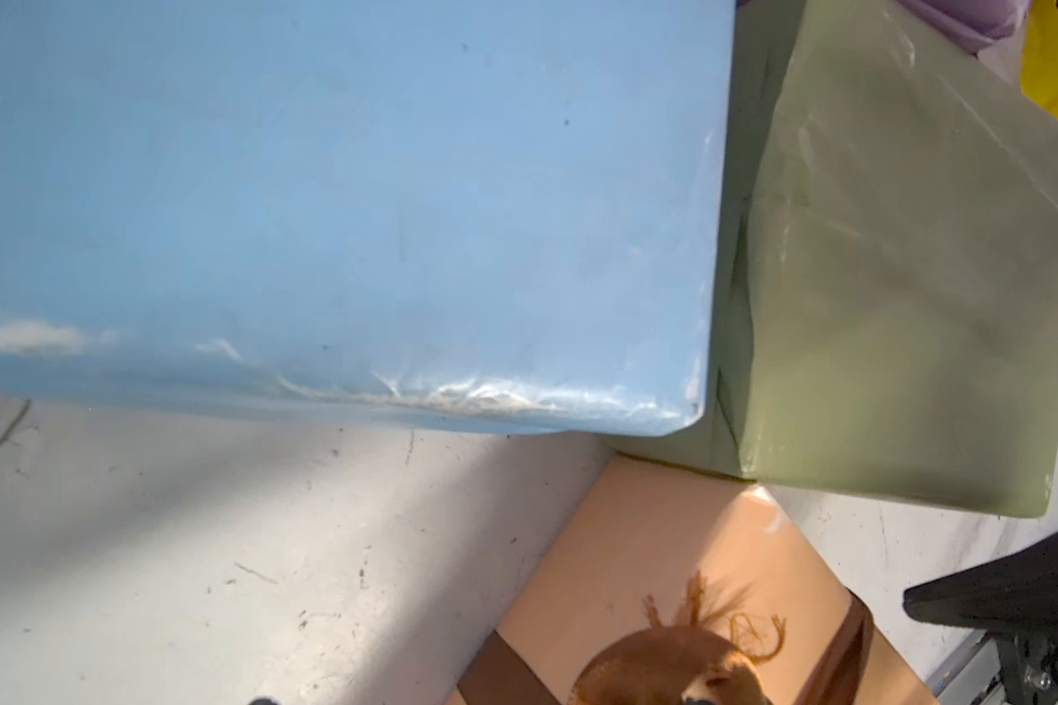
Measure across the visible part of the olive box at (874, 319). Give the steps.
Real size ≈ 13.0 cm
Edges: (823, 491), (957, 47)
Size in the image = √((957 - 823)² + (491 - 47)²) = 464 px
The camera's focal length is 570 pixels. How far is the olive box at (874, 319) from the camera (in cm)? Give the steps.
Distance = focal length · real size / size in the image = 570 · 13.0 / 464 = 16.0 cm
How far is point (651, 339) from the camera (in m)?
0.114
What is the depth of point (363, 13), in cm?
8.7
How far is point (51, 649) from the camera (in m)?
0.140
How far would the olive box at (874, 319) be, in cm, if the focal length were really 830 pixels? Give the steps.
Distance = focal length · real size / size in the image = 830 · 13.0 / 464 = 23.3 cm
